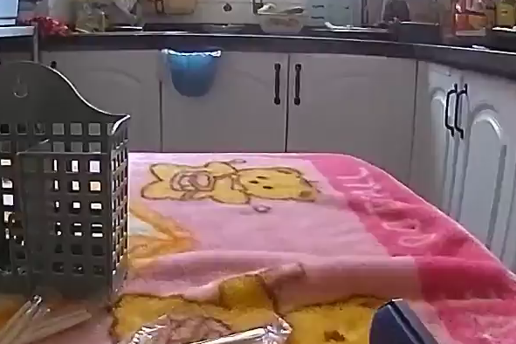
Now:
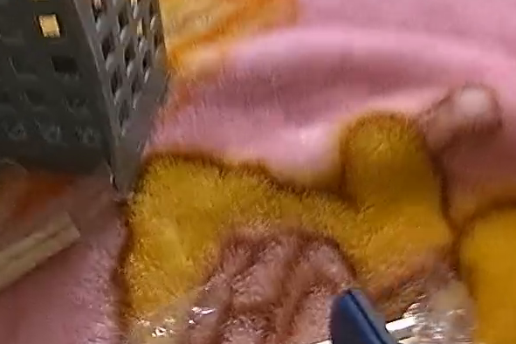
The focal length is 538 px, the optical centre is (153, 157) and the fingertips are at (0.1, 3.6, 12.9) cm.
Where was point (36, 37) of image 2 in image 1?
[87, 215]
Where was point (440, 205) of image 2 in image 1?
[273, 308]
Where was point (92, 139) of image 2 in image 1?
[102, 273]
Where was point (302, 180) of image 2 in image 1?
[201, 300]
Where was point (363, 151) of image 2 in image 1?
[231, 289]
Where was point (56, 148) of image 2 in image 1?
[80, 278]
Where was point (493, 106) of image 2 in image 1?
[300, 267]
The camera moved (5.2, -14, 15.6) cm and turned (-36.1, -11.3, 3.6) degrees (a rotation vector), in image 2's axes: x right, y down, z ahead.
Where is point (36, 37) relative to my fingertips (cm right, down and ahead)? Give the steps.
In image 1: (87, 215)
Lens distortion: small
Without the rotation = (87, 215) rotated by (36.1, 11.3, -3.6) degrees = (188, -152)
Disparity in y = -152 − 37 = -189 px
Pixels from centre = -152 − 157 = -309 px
Depth = (focal length × move down − pixels from centre × move ahead) ÷ disparity = (538 × (-14) − (-309) × 15.6) ÷ (-189) = (-7532 − (-4820.4)) ÷ (-189) = -2711.6 ÷ (-189) = 14.3 cm
Right of the camera = (x − centre x) × depth ÷ focal length = (36 − 153) × 14.3 ÷ 538 = -3.1 cm
Down from the camera = (y − centre y) × depth ÷ focal length = (37 − 157) × 14.3 ÷ 538 = -3.2 cm
Offset = (right, down, depth) − fingertips = (-3.1, -3.2, 14.3) − (0.1, 3.6, 12.9) = (-3.2, -6.8, 1.4) cm
Between the fingers? no
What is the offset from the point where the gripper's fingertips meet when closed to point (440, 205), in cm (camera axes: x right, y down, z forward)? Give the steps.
In image 1: (273, 308)
Lens distortion: large, but it mostly cancels out here
Without the rotation = (273, 308) rotated by (36.1, 11.3, -3.6) degrees = (399, -59)
Disparity in y = -59 − 205 = -264 px
Pixels from centre = -59 − 157 = -216 px
Depth = (focal length × move down − pixels from centre × move ahead) ÷ disparity = (538 × (-14) − (-216) × 15.6) ÷ (-264) = (-7532 − (-3369.6)) ÷ (-264) = -4162.4 ÷ (-264) = 15.8 cm
Right of the camera ≈ 9.4 cm
Down from the camera ≈ 1.6 cm
Offset = (right, down, depth) − fingertips = (9.4, 1.6, 15.8) − (0.1, 3.6, 12.9) = (9.3, -2.0, 2.9) cm
Between the fingers? no
